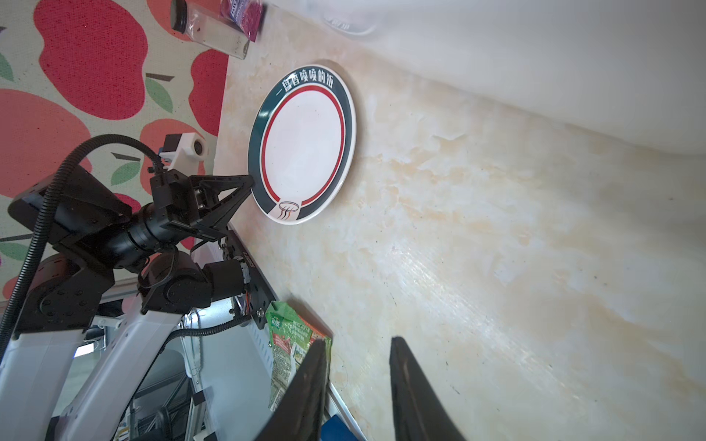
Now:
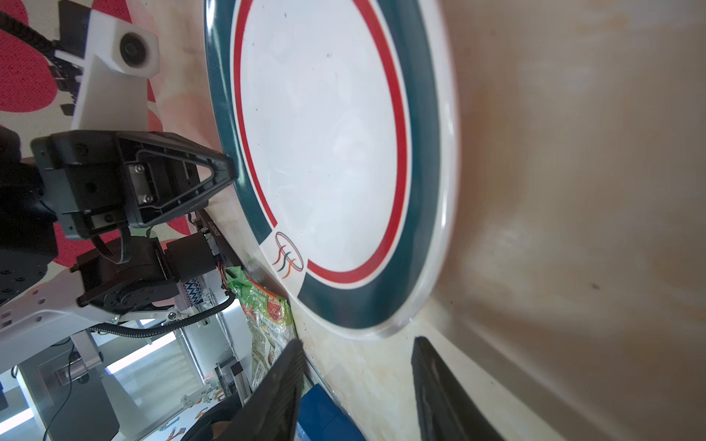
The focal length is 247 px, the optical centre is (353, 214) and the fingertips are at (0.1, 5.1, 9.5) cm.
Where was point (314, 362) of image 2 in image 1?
[340, 395]
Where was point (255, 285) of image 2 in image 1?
[297, 320]
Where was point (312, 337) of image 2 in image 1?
[347, 373]
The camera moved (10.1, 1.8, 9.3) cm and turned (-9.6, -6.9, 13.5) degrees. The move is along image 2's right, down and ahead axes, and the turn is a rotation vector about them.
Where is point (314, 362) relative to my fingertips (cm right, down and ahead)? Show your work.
In image 1: (340, 395)
Lens distortion: small
With the camera's turn undone = (340, 395) rotated by (9.6, 6.9, -13.5) degrees = (404, 335)
Shift in x = 404 - 314 = 90 px
Pixels from centre = 404 - 353 = 51 px
Depth = (focal length * move right - pixels from centre * move ahead) / shift = (247 * 10.1 - 51 * 9.3) / 90 = (2494.7 - 474.3) / 90 = 2020.4 / 90 = 22.4 cm
Right of the camera ~ -3.6 cm
Down from the camera ~ 12.6 cm
Offset = (right, down, depth) - fingertips = (-3.6, 12.6, 22.4) - (0.1, 5.1, 9.5) = (-3.7, 7.5, 12.9) cm
Between the fingers? no
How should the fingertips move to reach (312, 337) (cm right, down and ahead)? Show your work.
In image 1: (347, 373)
Lens distortion: small
With the camera's turn undone = (347, 373) rotated by (9.6, 6.9, -13.5) degrees = (406, 316)
Shift in x = 406 - 312 = 94 px
Pixels from centre = 406 - 353 = 53 px
Depth = (focal length * move right - pixels from centre * move ahead) / shift = (247 * 10.1 - 53 * 9.3) / 94 = (2494.7 - 492.9) / 94 = 2001.8 / 94 = 21.3 cm
Right of the camera ~ -3.6 cm
Down from the camera ~ 9.9 cm
Offset = (right, down, depth) - fingertips = (-3.6, 9.9, 21.3) - (0.1, 5.1, 9.5) = (-3.7, 4.8, 11.8) cm
Between the fingers? no
